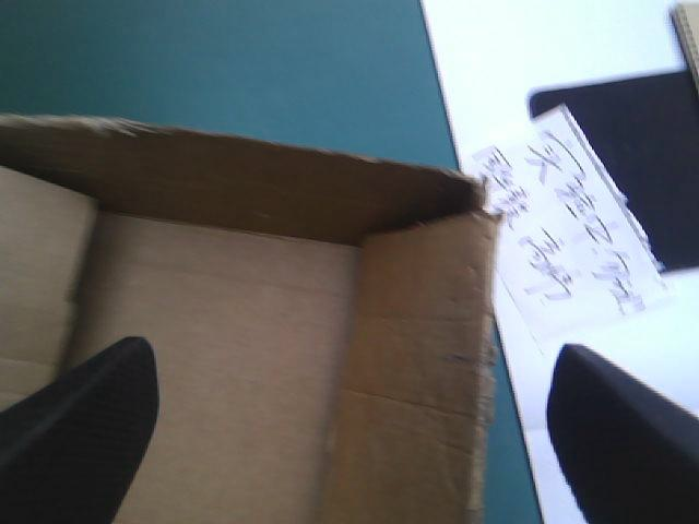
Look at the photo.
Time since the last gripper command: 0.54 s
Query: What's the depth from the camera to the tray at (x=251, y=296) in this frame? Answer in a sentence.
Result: The distance between the camera and the tray at (x=251, y=296) comes out to 12.6 inches.
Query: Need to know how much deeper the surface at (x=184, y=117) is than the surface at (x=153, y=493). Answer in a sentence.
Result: The surface at (x=184, y=117) is farther from the camera than the surface at (x=153, y=493) by 2.1 inches.
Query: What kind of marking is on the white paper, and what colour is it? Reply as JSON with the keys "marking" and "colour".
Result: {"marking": "handwriting", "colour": "black"}
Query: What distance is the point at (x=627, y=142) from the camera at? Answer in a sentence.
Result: Relative to the camera, the point at (x=627, y=142) sits at a depth of 13.8 inches.
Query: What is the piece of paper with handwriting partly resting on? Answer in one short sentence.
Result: The paper is partly resting on a flat black item.
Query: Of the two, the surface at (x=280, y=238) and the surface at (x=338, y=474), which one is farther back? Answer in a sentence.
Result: Measured from the camera, the farther of the surface at (x=280, y=238) and the surface at (x=338, y=474) is the surface at (x=280, y=238).
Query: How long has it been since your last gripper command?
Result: 0.54 s
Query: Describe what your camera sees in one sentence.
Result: An open, empty cardboard box sits on a teal surface, with a handwritten sheet of paper and a flat black item on a white area to the right, and two dark gripper fingers at the lower edges.
